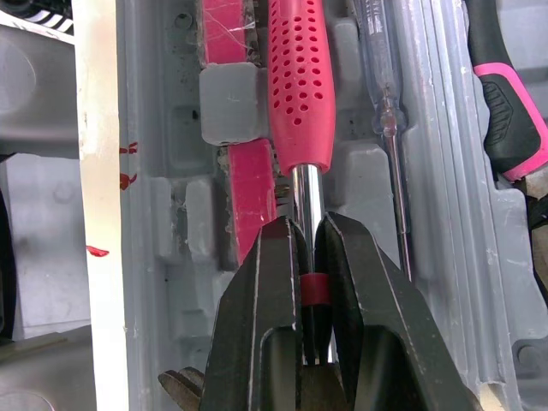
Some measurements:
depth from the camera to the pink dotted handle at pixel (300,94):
10.3 centimeters.
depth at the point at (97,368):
14.2 centimeters.
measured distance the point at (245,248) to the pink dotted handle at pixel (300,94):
5.5 centimeters.
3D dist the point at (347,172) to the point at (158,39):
9.3 centimeters.
